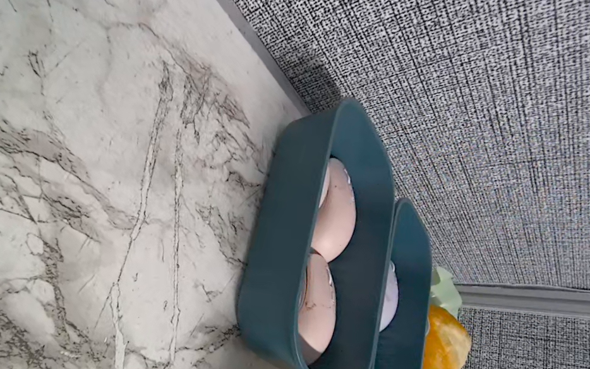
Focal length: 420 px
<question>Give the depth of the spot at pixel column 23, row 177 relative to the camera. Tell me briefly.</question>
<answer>It's roughly 19.7 cm from the lens.</answer>
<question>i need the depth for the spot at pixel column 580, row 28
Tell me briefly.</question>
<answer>That's 42.4 cm.</answer>
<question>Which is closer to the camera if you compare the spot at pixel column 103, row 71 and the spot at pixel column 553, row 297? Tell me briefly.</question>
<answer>That would be the spot at pixel column 103, row 71.</answer>
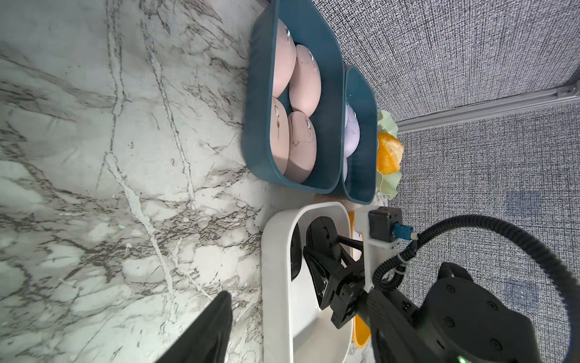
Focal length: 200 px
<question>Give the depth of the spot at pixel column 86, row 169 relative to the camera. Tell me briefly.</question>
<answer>It's roughly 15.2 cm from the lens.</answer>
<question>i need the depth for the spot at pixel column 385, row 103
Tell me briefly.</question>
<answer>That's 63.6 cm.</answer>
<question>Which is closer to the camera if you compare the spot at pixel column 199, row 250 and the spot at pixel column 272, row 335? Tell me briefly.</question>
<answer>That would be the spot at pixel column 199, row 250.</answer>
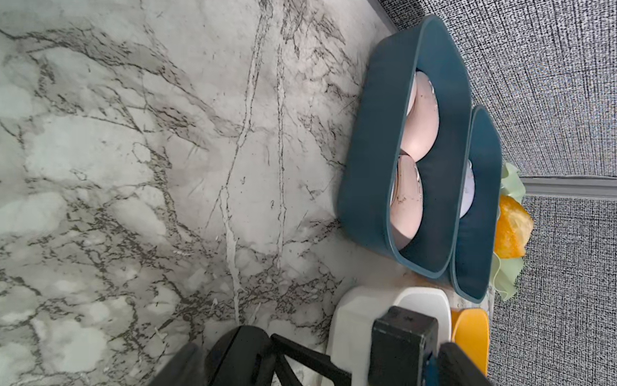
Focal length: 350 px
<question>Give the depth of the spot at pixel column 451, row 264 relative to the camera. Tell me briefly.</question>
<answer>It's roughly 39.7 cm from the lens.</answer>
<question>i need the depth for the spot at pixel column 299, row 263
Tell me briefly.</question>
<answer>That's 30.4 cm.</answer>
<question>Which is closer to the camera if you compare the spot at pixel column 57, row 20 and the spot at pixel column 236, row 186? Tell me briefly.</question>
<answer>That would be the spot at pixel column 57, row 20.</answer>
